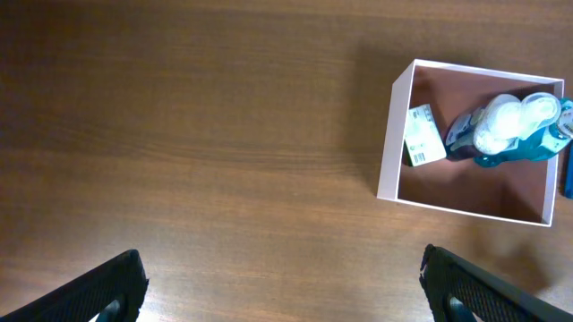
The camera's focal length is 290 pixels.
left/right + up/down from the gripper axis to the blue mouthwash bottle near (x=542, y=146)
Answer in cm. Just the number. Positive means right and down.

28.6, 5.5

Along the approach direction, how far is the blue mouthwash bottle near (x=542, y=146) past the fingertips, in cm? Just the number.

22.8

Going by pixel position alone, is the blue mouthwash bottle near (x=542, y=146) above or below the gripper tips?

above

